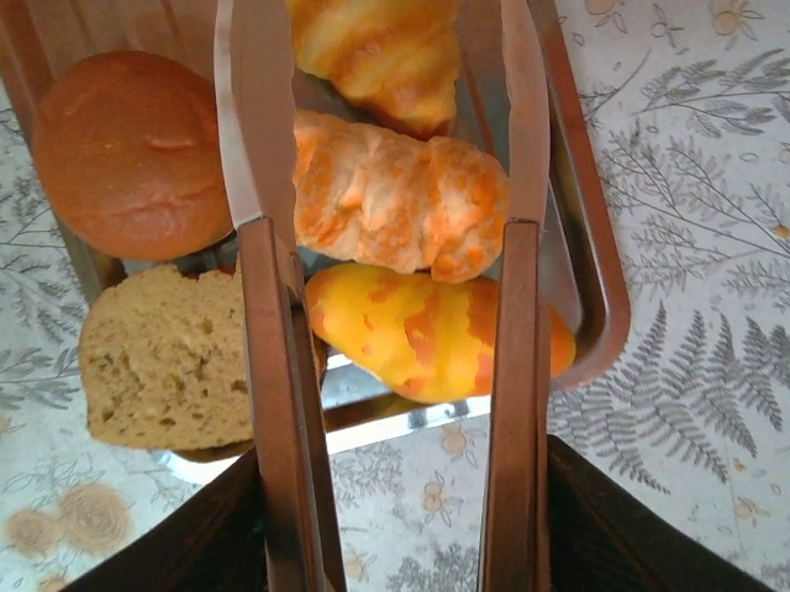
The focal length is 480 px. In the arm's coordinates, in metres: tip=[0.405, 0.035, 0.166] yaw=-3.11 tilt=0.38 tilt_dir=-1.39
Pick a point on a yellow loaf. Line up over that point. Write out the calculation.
Yellow loaf: pixel (432, 333)
Spot straight below the gripper: (419, 352)
Error right in the picture ≈ 0.006 m
Error up in the picture ≈ 0.008 m
Picture right, in the arm's axes = (cos(yaw), sin(yaw)) = (cos(-3.11), sin(-3.11)) = (-1.000, -0.032)
Picture up, in the arm's axes = (-sin(yaw), cos(yaw)) = (0.032, -1.000)
Move = error right · picture right + error up · picture up = 0.006 · (-1.000, -0.032) + 0.008 · (0.032, -1.000) = (-0.006, -0.008) m
New position = tip + move = (0.405, 0.035) + (-0.006, -0.008) = (0.399, 0.027) m
Distance to move = √((-0.006)² + (-0.008)²) = 0.010 m
Lined up already (within 0.02 m)? 0.010 < 0.02, so yes
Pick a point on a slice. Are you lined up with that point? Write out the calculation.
Slice: pixel (167, 358)
Spot straight below the gripper: (419, 352)
Error right in the picture ≈ -0.119 m
Error up in the picture ≈ -0.005 m
Picture right, in the arm's axes = (cos(yaw), sin(yaw)) = (cos(-3.11), sin(-3.11)) = (-1.000, -0.032)
Picture up, in the arm's axes = (-sin(yaw), cos(yaw)) = (0.032, -1.000)
Move = error right · picture right + error up · picture up = -0.119 · (-1.000, -0.032) + (-0.005) · (0.032, -1.000) = (0.119, 0.009) m
New position = tip + move = (0.405, 0.035) + (0.119, 0.009) = (0.524, 0.044) m
Distance to move = √(0.119² + 0.009²) = 0.119 m
Lined up (within 0.02 m)? 0.119 ≥ 0.02, so no
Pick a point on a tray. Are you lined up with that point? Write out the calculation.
Tray: pixel (599, 308)
Spot straight below the gripper: (419, 352)
Error right in the picture ≈ 0.086 m
Error up in the picture ≈ 0.013 m
Picture right, in the arm's axes = (cos(yaw), sin(yaw)) = (cos(-3.11), sin(-3.11)) = (-1.000, -0.032)
Picture up, in the arm's axes = (-sin(yaw), cos(yaw)) = (0.032, -1.000)
Move = error right · picture right + error up · picture up = 0.086 · (-1.000, -0.032) + 0.013 · (0.032, -1.000) = (-0.086, -0.016) m
New position = tip + move = (0.405, 0.035) + (-0.086, -0.016) = (0.319, 0.019) m
Distance to move = √((-0.086)² + (-0.016)²) = 0.087 m
Lined up (within 0.02 m)? 0.087 ≥ 0.02, so no
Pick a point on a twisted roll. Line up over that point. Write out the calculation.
Twisted roll: pixel (398, 197)
Spot straight below the gripper: (419, 352)
Error right in the picture ≈ -0.007 m
Error up in the picture ≈ 0.063 m
Picture right, in the arm's axes = (cos(yaw), sin(yaw)) = (cos(-3.11), sin(-3.11)) = (-1.000, -0.032)
Picture up, in the arm's axes = (-sin(yaw), cos(yaw)) = (0.032, -1.000)
Move = error right · picture right + error up · picture up = -0.007 · (-1.000, -0.032) + 0.063 · (0.032, -1.000) = (0.009, -0.063) m
New position = tip + move = (0.405, 0.035) + (0.009, -0.063) = (0.414, -0.028) m
Distance to move = √(0.009² + (-0.063)²) = 0.064 m
Lined up already (within 0.02 m)? 0.064 ≥ 0.02, so no
